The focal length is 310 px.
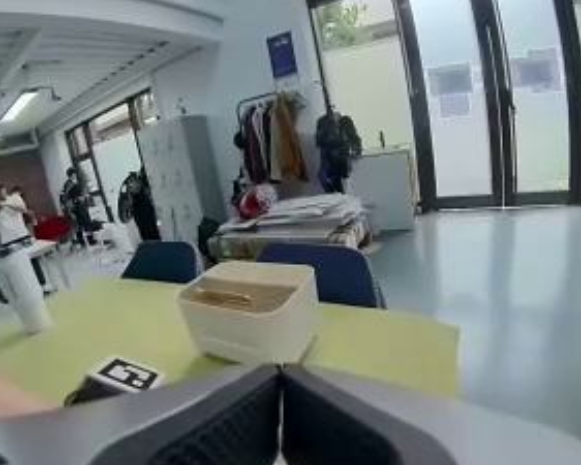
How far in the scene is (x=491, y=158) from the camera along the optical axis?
2804 mm

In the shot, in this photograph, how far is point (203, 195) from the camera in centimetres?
382.3

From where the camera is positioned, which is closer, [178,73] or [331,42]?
[331,42]

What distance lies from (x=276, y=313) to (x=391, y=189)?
267.5 cm

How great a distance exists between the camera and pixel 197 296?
49.7cm

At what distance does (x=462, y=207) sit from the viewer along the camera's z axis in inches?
122.25

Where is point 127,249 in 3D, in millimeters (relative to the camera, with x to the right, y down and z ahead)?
(-2793, 299, 4990)

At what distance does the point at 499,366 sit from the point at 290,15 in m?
3.522

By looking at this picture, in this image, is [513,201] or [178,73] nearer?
[513,201]

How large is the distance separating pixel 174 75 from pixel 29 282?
3914mm

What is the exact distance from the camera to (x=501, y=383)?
3.689ft

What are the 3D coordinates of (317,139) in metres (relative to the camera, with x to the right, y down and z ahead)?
(0.254, -0.877, 2.855)

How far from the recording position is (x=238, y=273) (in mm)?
553

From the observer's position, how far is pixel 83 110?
4.806 meters

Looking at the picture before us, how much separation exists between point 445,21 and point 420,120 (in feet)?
3.443

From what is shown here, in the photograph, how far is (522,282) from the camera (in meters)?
1.733

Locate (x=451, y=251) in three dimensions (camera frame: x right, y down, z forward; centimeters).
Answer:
(128.6, 15.6, 233.4)

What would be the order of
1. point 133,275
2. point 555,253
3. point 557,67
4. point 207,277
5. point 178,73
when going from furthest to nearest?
point 178,73 > point 557,67 > point 555,253 > point 133,275 > point 207,277

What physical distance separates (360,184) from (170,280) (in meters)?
2.357

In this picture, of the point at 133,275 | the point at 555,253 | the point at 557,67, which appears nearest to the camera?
the point at 133,275

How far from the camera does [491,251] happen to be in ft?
7.149

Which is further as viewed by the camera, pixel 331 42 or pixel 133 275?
pixel 331 42

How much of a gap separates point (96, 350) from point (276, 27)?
11.429 ft
